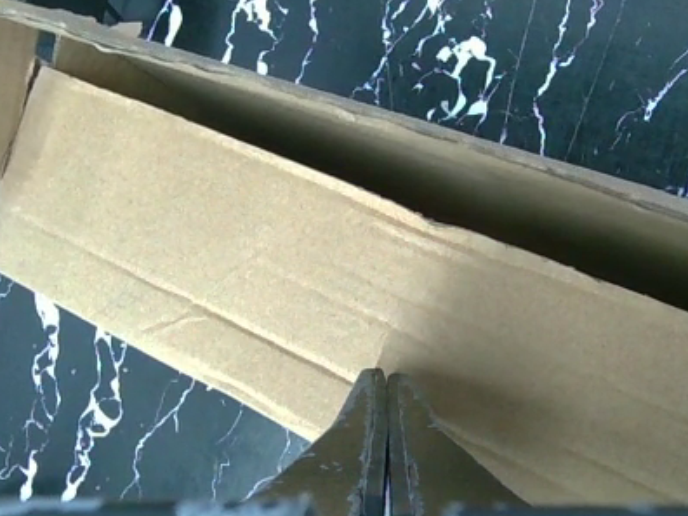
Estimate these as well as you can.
Operator: What's the depth of pixel 185,256 in this frame, in centimeters? Answer in JSON.
Robot: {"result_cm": 17.4}
Operator: How far from the camera would you say pixel 647,129 is, in centimeters? Answer in JSON.
Robot: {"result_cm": 30.0}
Operator: I want to know how far pixel 124,91 is from the camera. In centimeters, please. Answer in JSON.
Robot: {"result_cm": 19.7}
Operator: dist pixel 483,98 to pixel 685,120, in centimeters? Answer in JSON.
Robot: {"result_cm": 9.3}
Operator: I need the actual distance from pixel 647,129 to pixel 185,256, not the on-screen one. In centimeters, please. Answer in JSON.
Robot: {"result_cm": 22.4}
